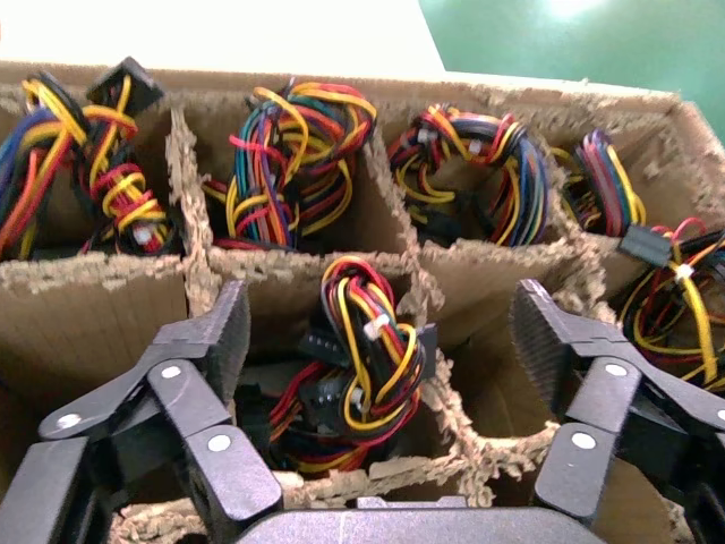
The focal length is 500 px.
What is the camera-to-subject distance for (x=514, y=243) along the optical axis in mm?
240

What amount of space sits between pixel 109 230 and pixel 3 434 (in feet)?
0.38

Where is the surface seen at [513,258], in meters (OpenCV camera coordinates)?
(0.071, -0.006, 0.236)

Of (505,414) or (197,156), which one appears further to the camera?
(505,414)

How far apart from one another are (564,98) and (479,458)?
0.20 metres

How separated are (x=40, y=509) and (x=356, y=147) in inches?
7.35

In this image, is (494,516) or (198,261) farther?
(198,261)

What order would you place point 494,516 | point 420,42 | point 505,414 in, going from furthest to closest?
1. point 420,42
2. point 505,414
3. point 494,516

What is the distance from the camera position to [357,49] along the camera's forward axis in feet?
2.20

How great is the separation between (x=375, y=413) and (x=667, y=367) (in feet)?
0.60

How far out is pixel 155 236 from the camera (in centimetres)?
19.1

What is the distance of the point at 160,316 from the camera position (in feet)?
0.66

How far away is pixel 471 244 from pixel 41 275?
175 millimetres

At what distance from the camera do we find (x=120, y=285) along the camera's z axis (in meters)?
0.18

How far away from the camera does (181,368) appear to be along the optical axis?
0.347 feet

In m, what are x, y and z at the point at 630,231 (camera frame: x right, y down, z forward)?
(0.136, -0.020, 0.255)

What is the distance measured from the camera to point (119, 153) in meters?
0.18

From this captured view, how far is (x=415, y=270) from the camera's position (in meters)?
0.21

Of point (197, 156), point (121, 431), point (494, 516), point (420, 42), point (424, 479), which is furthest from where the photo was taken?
point (420, 42)

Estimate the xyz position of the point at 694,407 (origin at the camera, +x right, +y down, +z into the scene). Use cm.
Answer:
(6.6, 2.7, 10.0)

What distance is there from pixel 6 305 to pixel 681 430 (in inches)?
8.28

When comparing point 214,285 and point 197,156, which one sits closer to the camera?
point 214,285

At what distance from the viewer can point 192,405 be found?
95 mm
